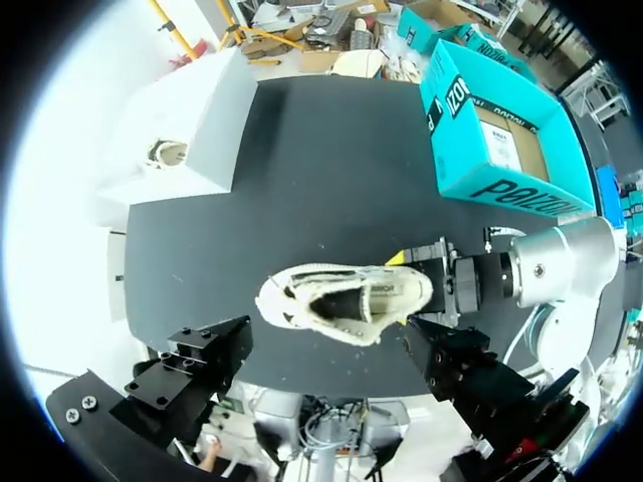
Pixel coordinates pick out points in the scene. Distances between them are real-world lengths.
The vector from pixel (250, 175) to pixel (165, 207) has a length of 23.7 cm.
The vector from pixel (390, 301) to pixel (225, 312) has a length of 29.7 cm.
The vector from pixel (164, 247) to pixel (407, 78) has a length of 160.8 cm.
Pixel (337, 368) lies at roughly 33.5 cm from the camera.
